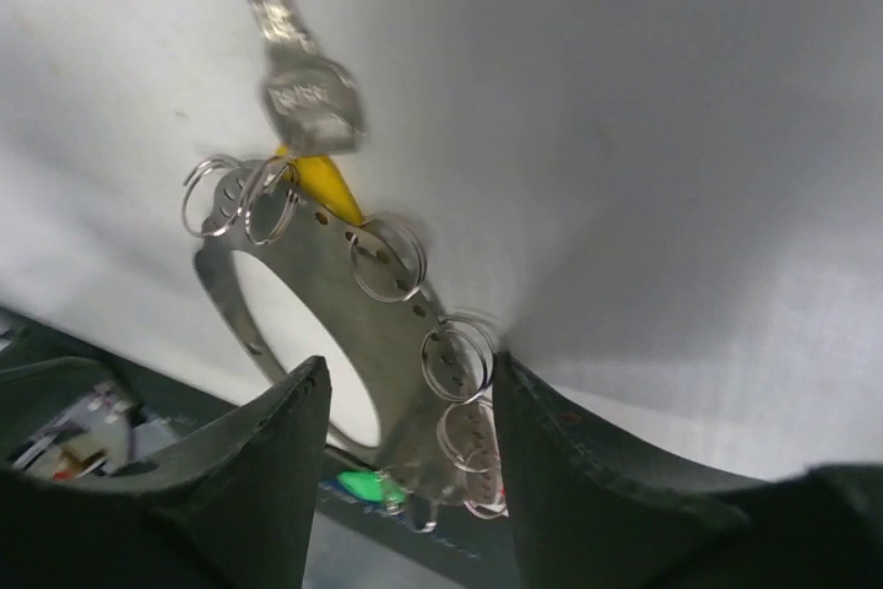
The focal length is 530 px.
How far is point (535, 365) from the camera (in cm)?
14.3
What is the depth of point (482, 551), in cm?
26.7
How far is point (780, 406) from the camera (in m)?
0.111
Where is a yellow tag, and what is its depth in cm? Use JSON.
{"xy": [323, 184], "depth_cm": 13.3}
